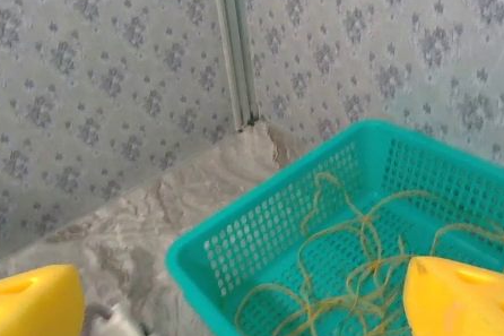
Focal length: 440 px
Input: how much further does the gripper need to advance to be level with the teal basket located at (214, 256)
Options: 156 millimeters | 599 millimeters | 305 millimeters | 1174 millimeters
Output: 305 millimeters
Input: lateral offset of the teal basket located at (214, 256) from the gripper fingers?
Options: left: 26 millimeters | right: 26 millimeters
Output: left: 26 millimeters
